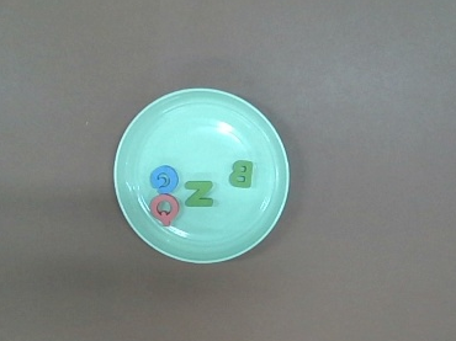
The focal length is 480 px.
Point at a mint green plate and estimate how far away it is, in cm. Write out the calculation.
Position in the image: (200, 163)
Endpoints: (115, 176), (289, 176)
Size in the image = 289 - 115 = 174 px
True size ≈ 19.8 cm
Distance = focal length * true size / size in the image = 480 * 19.8 / 174 = 54.6 cm
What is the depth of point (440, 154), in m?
0.554
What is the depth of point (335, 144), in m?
0.554
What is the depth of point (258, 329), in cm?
59.7
